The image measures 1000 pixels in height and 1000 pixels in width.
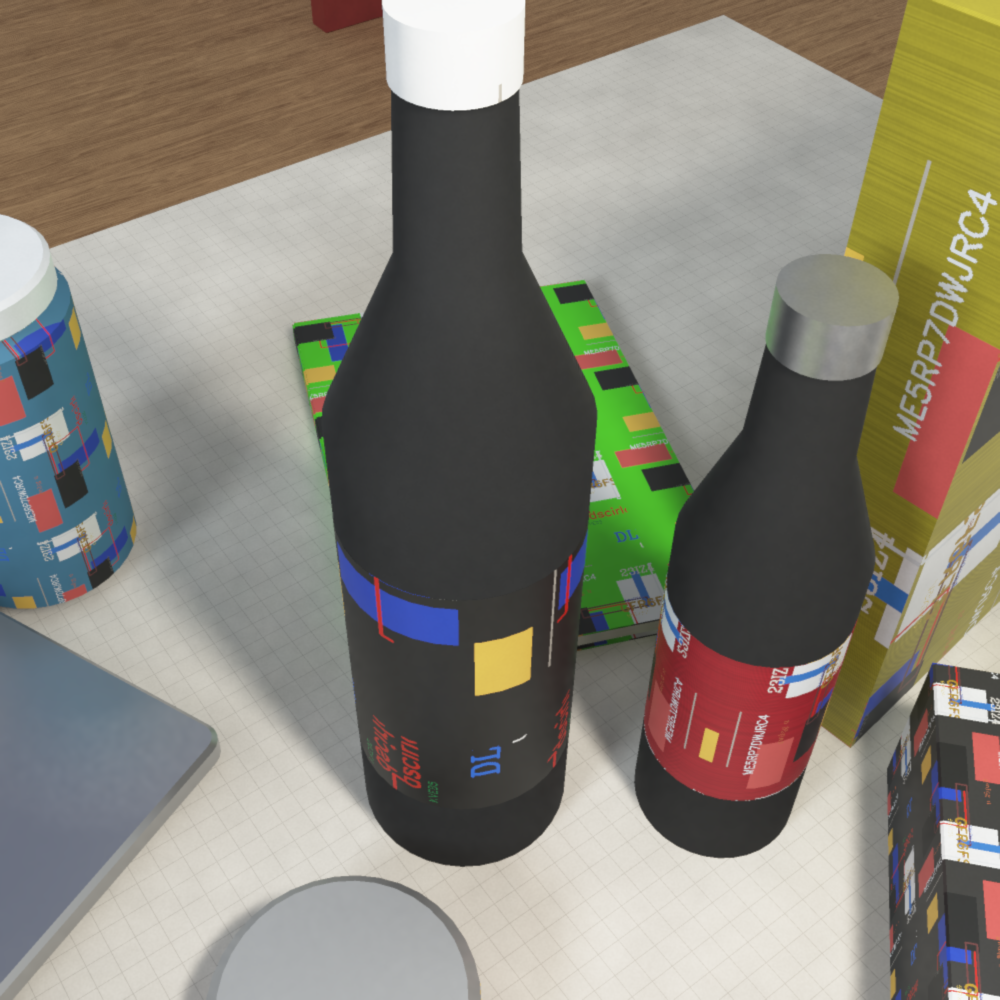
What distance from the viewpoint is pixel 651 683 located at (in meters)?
0.43

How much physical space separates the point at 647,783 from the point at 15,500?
0.26 metres

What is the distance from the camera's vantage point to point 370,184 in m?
0.77

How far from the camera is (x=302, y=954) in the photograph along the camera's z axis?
0.39 m

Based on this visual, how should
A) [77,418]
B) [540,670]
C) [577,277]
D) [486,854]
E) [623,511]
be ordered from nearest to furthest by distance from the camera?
[540,670], [486,854], [77,418], [623,511], [577,277]

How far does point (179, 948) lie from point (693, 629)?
0.21 meters

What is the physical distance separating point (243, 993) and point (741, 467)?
0.22 meters

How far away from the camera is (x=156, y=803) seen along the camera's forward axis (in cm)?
45.5

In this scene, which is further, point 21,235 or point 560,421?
point 21,235

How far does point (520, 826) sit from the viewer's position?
443 millimetres

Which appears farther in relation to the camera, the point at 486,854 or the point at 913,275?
the point at 486,854

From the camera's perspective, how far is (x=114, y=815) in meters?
0.45

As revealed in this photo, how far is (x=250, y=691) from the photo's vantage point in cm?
50.5

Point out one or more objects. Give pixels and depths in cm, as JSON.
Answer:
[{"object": "bottle", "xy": [460, 464], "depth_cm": 31.4}]

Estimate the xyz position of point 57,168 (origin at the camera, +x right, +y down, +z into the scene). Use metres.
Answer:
(-0.814, -0.610, 2.304)

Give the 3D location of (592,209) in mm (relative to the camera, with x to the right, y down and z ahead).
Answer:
(56, -175, 753)

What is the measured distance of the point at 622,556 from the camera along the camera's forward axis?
0.54 m

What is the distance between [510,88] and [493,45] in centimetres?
1.2
